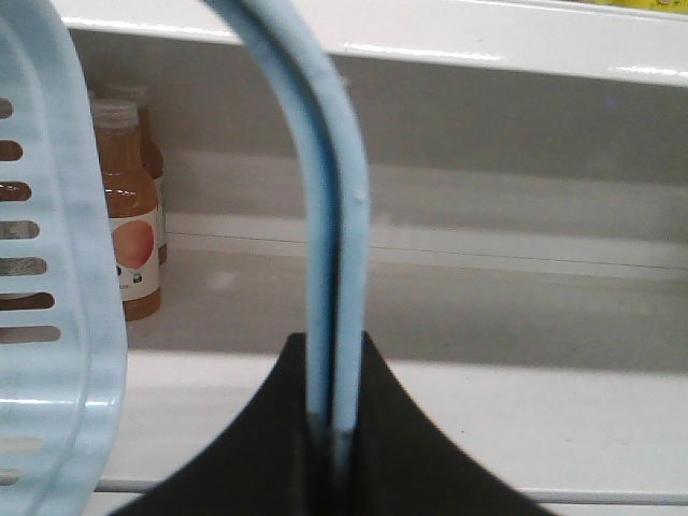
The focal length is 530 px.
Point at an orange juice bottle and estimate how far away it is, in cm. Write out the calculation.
Location: (130, 187)
Edges: (115, 99), (149, 314)
Size in the image = sqrt((149 - 115)**2 + (314 - 99)**2) = 218 px
Physical size ~ 19.6 cm
Depth = focal length * physical size / size in the image = 530 * 19.6 / 218 = 47.7 cm
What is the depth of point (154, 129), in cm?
58.0
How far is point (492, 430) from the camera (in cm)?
41.0
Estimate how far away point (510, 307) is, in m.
0.591
